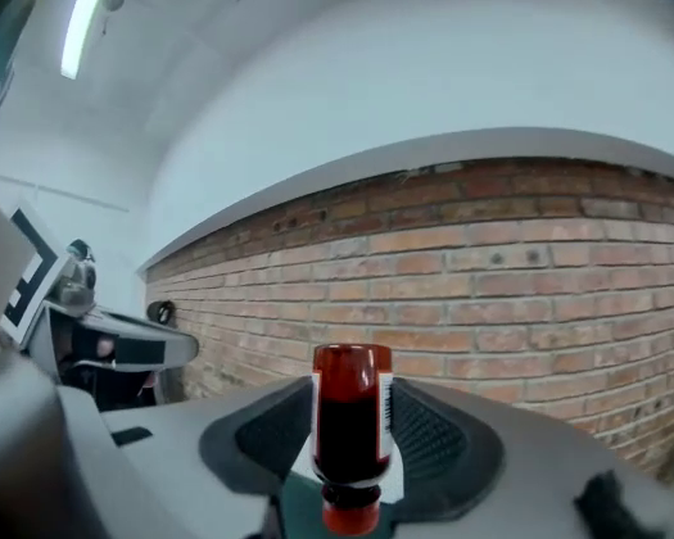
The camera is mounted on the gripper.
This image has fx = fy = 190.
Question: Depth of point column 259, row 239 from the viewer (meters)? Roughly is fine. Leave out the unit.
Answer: 0.72

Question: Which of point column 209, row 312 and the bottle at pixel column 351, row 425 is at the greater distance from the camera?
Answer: point column 209, row 312

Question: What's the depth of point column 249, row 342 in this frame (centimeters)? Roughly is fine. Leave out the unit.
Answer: 66

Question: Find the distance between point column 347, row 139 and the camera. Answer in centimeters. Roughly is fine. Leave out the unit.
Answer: 40

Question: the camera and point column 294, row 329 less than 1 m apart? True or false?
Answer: true

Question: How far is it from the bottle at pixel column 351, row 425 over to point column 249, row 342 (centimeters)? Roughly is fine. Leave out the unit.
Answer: 69

